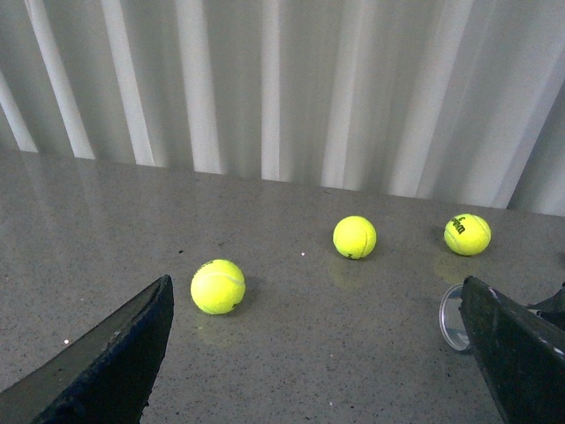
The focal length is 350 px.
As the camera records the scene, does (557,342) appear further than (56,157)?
No

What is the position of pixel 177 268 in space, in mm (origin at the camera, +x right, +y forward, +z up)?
(-153, 518, -75)

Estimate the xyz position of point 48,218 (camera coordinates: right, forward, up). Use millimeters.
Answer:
(-410, 613, -2)

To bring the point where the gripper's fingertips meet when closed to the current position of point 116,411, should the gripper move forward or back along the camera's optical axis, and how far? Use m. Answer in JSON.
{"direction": "back", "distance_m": 0.029}

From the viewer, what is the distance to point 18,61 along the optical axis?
0.741 m

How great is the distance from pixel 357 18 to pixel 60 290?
2.009 ft

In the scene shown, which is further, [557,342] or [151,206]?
[151,206]

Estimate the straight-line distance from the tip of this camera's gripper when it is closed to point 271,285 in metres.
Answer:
0.400

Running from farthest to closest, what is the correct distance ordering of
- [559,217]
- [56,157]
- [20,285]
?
[56,157] → [559,217] → [20,285]

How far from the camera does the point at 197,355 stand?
0.394m

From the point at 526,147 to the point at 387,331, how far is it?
1.562 feet

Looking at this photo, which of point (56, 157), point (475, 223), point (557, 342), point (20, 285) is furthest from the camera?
point (56, 157)

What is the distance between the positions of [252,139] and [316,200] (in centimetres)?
19.0

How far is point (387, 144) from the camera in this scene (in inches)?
28.03

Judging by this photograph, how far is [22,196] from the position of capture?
674mm

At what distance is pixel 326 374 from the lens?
1.253 ft

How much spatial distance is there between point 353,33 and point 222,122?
0.990 feet

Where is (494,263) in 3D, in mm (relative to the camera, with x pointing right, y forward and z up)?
(346, 569, -75)

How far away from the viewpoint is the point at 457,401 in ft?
1.193

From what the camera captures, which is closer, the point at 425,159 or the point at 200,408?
the point at 200,408

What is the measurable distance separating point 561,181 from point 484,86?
256mm

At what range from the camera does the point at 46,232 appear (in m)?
0.578

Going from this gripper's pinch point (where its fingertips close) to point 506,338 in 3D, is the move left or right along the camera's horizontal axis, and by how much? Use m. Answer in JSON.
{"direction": "right", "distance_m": 0.044}

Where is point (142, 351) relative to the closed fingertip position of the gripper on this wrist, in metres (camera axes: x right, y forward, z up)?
(-0.041, -0.020, -0.010)

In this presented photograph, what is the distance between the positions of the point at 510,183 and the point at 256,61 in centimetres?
55.4

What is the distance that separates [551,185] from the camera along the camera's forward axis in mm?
697

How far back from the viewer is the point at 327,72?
2.136ft
